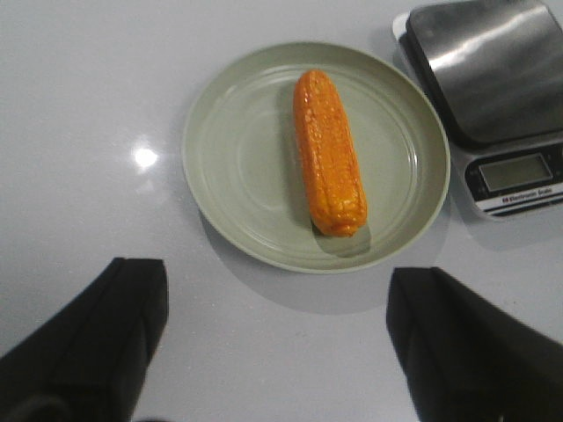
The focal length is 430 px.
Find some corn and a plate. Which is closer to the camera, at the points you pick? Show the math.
Corn: at (335, 192), depth ~ 28.5 cm
Plate: at (239, 149), depth ~ 33.5 cm
Depths: 28.5 < 33.5
Answer: corn
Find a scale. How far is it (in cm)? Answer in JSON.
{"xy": [484, 57], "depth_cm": 35.6}
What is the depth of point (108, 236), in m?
0.31
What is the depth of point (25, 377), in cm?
6.9
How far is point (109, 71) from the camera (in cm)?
36.6
